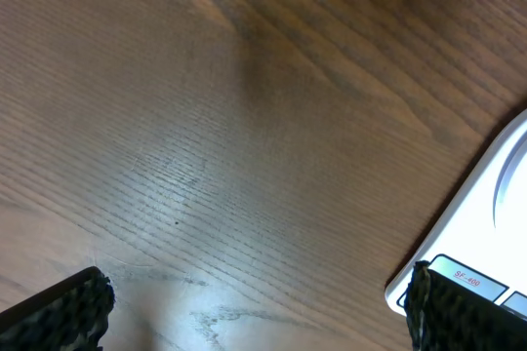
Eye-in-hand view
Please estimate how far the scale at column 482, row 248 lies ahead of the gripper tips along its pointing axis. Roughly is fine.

11cm.

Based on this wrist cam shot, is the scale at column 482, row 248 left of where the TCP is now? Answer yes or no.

No.

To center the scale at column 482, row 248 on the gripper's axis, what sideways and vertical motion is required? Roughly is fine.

Right by 16cm; down by 8cm.

